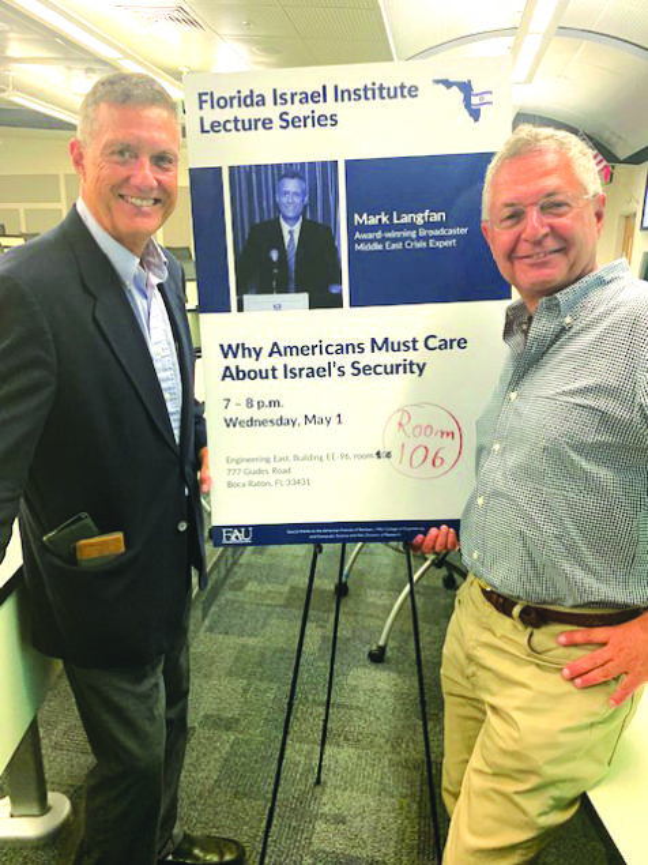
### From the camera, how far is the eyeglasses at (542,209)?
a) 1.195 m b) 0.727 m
a

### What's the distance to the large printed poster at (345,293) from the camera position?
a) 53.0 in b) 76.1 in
a

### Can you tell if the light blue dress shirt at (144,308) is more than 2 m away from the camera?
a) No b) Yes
a

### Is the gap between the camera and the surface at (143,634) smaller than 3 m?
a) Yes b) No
a

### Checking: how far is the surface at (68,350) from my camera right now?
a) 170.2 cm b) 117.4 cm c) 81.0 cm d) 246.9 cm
b

